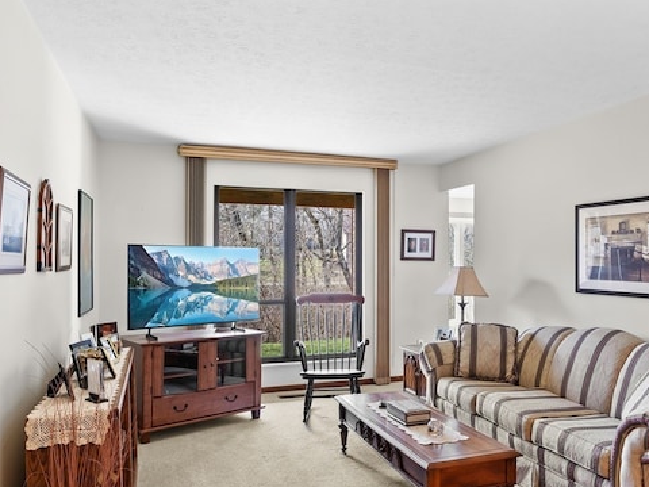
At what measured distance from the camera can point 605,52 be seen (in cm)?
293

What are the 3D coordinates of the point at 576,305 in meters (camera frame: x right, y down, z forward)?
(1.97, 0.48, 4.25)

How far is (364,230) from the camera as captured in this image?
6230mm

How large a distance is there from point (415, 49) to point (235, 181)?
3.15 metres

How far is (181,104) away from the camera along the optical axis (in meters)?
4.12

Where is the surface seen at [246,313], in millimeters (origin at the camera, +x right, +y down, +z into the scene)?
(-700, 635, 5151)

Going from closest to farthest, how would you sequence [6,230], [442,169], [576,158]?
[6,230], [576,158], [442,169]

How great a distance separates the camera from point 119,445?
2.59 meters

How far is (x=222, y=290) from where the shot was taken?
198 inches

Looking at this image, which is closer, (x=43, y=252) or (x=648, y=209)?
(x=43, y=252)

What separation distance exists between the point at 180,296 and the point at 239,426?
3.91 ft

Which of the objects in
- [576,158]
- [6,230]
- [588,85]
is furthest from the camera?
[576,158]

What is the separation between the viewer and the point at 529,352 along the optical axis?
4.25 meters

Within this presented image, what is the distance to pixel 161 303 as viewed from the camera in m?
4.71

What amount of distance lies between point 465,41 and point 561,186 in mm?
2088

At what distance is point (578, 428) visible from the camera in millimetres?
2985

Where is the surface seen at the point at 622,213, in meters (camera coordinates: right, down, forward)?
(2.10, -0.22, 3.82)

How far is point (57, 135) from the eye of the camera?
10.9 ft

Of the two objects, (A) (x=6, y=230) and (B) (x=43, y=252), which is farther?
(B) (x=43, y=252)

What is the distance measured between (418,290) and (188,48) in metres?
4.09

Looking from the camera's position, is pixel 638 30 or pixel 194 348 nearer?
pixel 638 30

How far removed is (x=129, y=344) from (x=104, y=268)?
3.46 ft

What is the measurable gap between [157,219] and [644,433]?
447 cm
